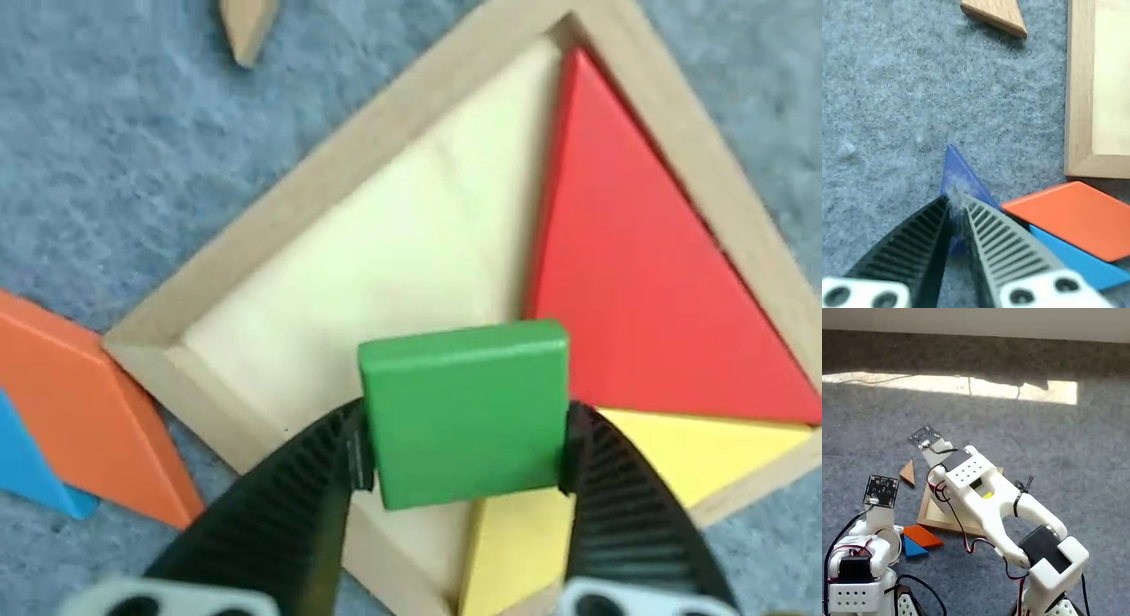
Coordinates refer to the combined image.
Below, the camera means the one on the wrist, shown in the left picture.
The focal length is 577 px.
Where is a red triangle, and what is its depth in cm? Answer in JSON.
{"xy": [643, 310], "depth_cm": 11.3}
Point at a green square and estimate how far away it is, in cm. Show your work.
Position in the image: (462, 404)
Endpoints: (345, 431), (568, 401)
Apparent size = √((568 − 345)² + (431 − 401)²) = 225 px
Physical size ≈ 4.1 cm
Distance from the camera = focal length × physical size ÷ apparent size = 577 × 4.1 ÷ 225 = 10.5 cm
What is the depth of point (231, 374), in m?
0.128
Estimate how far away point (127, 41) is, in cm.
10.6
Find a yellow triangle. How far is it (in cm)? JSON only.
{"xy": [668, 454], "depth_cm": 12.5}
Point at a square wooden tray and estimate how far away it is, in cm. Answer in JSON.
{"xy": [323, 168], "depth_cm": 10.6}
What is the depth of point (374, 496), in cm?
13.9
